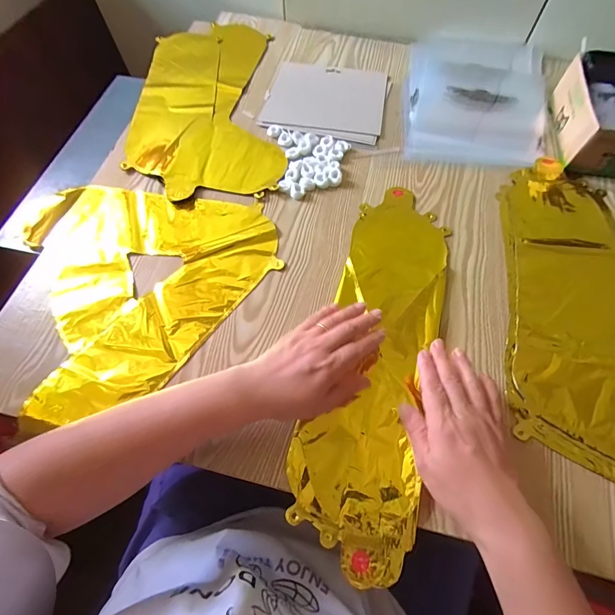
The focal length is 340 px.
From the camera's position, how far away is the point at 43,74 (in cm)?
87.0

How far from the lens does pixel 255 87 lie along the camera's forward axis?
606 mm

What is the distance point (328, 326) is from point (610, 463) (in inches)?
12.08

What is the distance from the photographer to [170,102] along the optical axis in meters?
0.591

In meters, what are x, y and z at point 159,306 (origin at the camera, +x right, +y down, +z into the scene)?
(-0.180, -0.001, 0.411)

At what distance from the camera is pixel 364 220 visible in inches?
18.60

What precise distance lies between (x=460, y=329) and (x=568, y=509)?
0.195 metres

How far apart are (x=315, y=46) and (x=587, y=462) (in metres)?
0.785

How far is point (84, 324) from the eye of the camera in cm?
40.4

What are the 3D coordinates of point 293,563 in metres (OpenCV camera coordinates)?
(-0.015, 0.269, 0.357)

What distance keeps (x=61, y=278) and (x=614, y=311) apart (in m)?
0.688

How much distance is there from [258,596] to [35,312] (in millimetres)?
397

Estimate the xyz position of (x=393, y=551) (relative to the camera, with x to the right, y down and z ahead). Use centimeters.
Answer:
(7.6, 21.6, 30.0)

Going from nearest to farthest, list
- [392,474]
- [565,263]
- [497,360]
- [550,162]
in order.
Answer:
[392,474] < [497,360] < [565,263] < [550,162]

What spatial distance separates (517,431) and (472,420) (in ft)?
0.318

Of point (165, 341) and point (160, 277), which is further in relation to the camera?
point (160, 277)

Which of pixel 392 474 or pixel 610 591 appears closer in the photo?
pixel 392 474

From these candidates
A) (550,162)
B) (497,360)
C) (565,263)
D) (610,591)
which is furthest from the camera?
(610,591)

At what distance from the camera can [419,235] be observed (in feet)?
1.497

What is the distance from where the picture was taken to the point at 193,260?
0.446 m

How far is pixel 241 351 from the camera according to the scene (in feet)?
1.288

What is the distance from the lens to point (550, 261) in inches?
17.08
